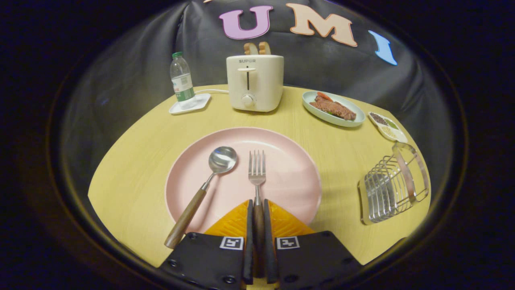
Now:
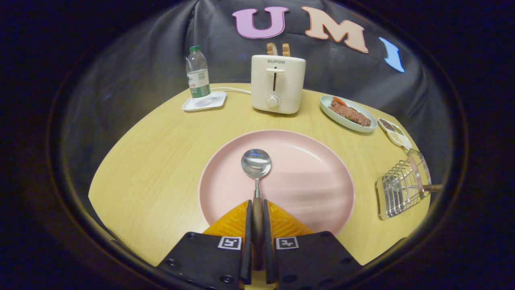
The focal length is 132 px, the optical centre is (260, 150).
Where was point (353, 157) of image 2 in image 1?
[333, 153]
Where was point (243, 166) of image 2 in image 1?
[209, 163]
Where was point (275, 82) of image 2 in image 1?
[248, 81]
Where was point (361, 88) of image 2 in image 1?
[352, 83]
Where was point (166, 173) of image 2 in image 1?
[150, 171]
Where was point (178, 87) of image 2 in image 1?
[171, 90]
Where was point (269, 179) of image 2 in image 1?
[232, 175]
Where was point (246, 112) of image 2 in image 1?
[226, 112]
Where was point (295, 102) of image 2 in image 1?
[271, 100]
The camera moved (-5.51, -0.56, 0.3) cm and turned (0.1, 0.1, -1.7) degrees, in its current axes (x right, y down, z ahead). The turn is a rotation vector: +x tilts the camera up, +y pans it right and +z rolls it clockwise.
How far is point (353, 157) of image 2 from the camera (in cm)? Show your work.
Match in image 1: (333, 153)
Lens distortion: too large to triangulate
Estimated depth ≈ 23.1 cm
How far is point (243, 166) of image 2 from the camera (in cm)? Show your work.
Match in image 1: (209, 163)
Lens distortion: small
With the camera's turn undone = (209, 163) rotated by (-0.1, -0.1, 1.7) degrees = (208, 162)
Parallax in x = 208 - 243 = -35 px
Pixels from centre = 208 - 260 = -52 px
Depth = (focal length * move right - pixels from centre * move ahead) / parallax = (132 * (-5.51) - (-52) * 0.3) / (-35) = (-727.32 - (-15.6)) / (-35) = -711.72 / (-35) = 20.3 cm
